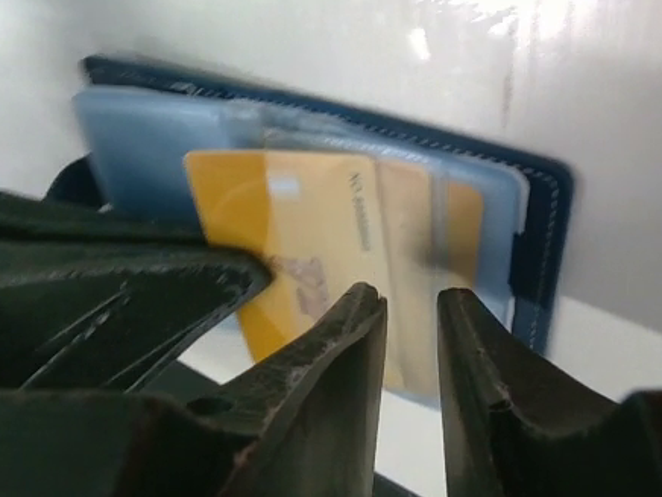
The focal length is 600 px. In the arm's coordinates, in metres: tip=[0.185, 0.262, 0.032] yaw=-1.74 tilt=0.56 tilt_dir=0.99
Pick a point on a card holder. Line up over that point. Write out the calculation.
Card holder: at (536, 246)
Spot straight below the gripper: (433, 264)
Error right in the picture ≈ 0.024 m
Error up in the picture ≈ 0.011 m
Picture right, in the arm's axes = (cos(yaw), sin(yaw)) = (cos(-1.74), sin(-1.74)) = (-0.168, -0.986)
Picture up, in the arm's axes = (-sin(yaw), cos(yaw)) = (0.986, -0.168)
Move = error right * picture right + error up * picture up = 0.024 * (-0.168, -0.986) + 0.011 * (0.986, -0.168) = (0.007, -0.026) m
Target = tip + move = (0.185, 0.262) + (0.007, -0.026) = (0.192, 0.236) m
Length of the move = sqrt(0.007^2 + (-0.026)^2) = 0.027 m
Lined up to begin with (within 0.02 m)? 0.027 >= 0.02, so no
